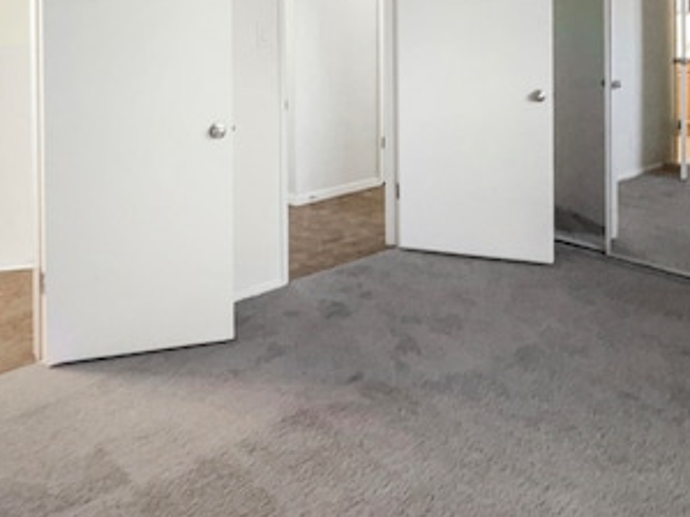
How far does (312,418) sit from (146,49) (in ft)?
5.08

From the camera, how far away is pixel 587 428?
111 inches

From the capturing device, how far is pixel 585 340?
3575mm

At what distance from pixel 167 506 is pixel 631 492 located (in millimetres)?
1292

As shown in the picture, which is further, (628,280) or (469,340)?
(628,280)

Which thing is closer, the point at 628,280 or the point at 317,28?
the point at 628,280

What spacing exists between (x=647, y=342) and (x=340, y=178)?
3378 mm

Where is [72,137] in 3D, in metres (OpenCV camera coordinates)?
(-1.06, -0.47, 3.12)

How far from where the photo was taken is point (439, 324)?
375 cm

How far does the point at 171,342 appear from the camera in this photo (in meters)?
3.46

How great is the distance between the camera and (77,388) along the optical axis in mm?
3090

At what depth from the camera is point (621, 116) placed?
4583mm

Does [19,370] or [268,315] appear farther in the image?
[268,315]

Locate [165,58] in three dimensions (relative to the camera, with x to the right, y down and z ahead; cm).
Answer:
(-73, -80, 320)

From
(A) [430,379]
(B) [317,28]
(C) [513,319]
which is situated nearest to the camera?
(A) [430,379]

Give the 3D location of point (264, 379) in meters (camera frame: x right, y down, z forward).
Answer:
(-0.31, 0.45, 3.18)

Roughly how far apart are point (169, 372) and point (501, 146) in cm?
227

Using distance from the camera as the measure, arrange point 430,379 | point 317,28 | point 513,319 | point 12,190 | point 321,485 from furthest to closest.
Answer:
point 317,28 > point 12,190 > point 513,319 > point 430,379 > point 321,485

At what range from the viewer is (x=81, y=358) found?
3.31 metres

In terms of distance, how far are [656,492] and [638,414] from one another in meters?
0.50

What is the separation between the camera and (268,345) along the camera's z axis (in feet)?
11.6

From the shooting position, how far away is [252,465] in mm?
2576

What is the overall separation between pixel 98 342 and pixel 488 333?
1634 mm
